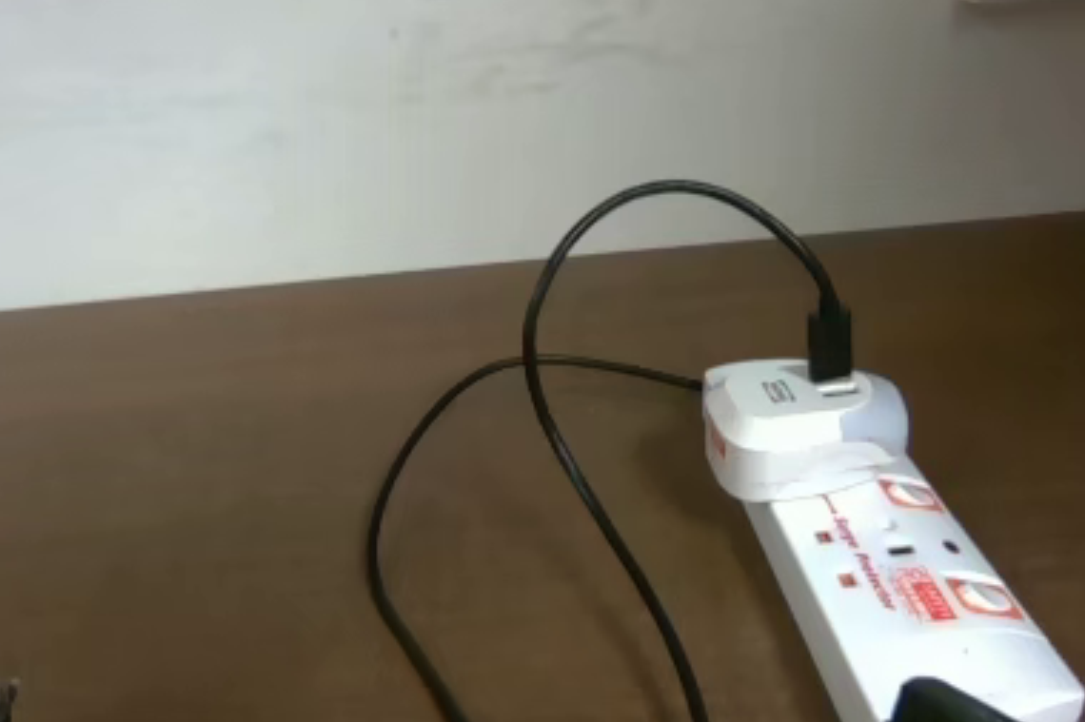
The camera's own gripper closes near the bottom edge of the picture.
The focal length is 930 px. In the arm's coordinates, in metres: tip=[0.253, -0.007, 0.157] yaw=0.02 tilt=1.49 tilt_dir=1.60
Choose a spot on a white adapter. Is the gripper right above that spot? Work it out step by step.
White adapter: at (903, 606)
Spot straight below the gripper: below the image
Gap right in the image ≈ 0.130 m
Gap up in the image ≈ 0.155 m
Image right, in the arm's axes = (cos(yaw), sin(yaw)) = (cos(0.02), sin(0.02)) = (1.000, 0.020)
Image up, in the arm's axes = (-sin(yaw), cos(yaw)) = (-0.020, 1.000)
Move = gap right × image right + gap up × image up = 0.130 × (1.000, 0.020) + 0.155 × (-0.020, 1.000) = (0.127, 0.158) m
New position = tip + move = (0.253, -0.007) + (0.127, 0.158) = (0.380, 0.151) m
Length of the move = √(0.127² + 0.158²) = 0.203 m
Lined up (within 0.02 m)? 0.203 ≥ 0.02, so no
